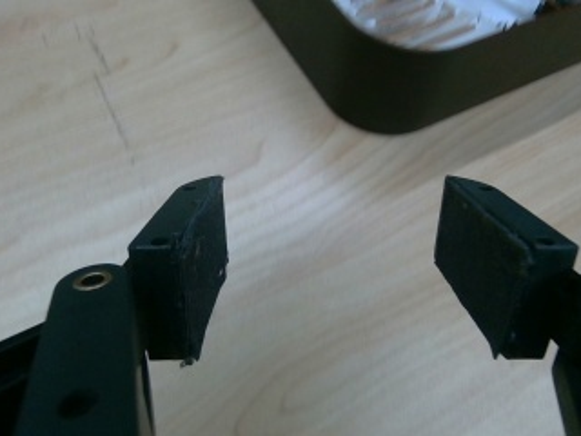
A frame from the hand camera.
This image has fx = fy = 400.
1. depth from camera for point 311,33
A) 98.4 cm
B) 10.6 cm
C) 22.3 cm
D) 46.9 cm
C) 22.3 cm
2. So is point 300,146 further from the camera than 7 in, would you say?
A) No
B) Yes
B) Yes
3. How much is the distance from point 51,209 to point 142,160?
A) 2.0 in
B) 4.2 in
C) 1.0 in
A) 2.0 in
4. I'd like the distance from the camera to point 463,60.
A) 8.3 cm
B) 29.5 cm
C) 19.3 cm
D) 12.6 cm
C) 19.3 cm
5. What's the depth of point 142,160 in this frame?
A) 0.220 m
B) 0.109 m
A) 0.220 m
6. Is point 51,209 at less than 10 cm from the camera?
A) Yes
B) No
B) No
